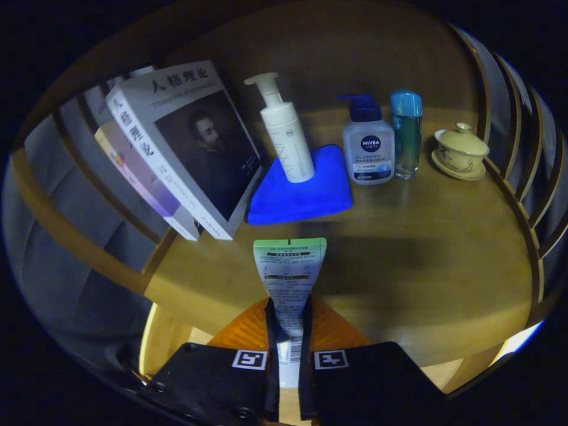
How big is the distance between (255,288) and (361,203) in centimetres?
16.9

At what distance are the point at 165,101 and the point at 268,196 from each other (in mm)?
187

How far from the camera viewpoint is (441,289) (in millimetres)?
124

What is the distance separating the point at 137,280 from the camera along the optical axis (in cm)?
22.6

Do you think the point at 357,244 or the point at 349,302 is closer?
the point at 349,302

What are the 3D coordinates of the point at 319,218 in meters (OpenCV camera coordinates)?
(0.043, 0.007, 0.236)

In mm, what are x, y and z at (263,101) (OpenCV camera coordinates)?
(-35, -204, 270)

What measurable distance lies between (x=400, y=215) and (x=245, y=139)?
249 millimetres

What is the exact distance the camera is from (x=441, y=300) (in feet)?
0.382

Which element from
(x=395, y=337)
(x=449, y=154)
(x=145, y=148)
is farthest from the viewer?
(x=449, y=154)

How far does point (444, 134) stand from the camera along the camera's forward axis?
0.602 ft

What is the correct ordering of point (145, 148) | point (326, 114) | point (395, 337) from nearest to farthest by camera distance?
1. point (395, 337)
2. point (145, 148)
3. point (326, 114)

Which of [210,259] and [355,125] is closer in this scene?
[355,125]

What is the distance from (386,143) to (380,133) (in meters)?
0.016

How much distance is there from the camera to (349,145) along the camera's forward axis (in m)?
0.206

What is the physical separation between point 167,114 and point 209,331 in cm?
26.7

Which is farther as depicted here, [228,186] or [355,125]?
[228,186]

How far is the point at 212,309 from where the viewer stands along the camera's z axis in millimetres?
189

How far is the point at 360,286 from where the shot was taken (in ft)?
0.526

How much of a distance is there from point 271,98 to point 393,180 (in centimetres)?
19.7

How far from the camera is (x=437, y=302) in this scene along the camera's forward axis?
117 millimetres

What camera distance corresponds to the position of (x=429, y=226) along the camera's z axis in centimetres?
17.3

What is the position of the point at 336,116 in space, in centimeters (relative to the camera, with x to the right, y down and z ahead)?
(8.0, -17.5, 27.0)
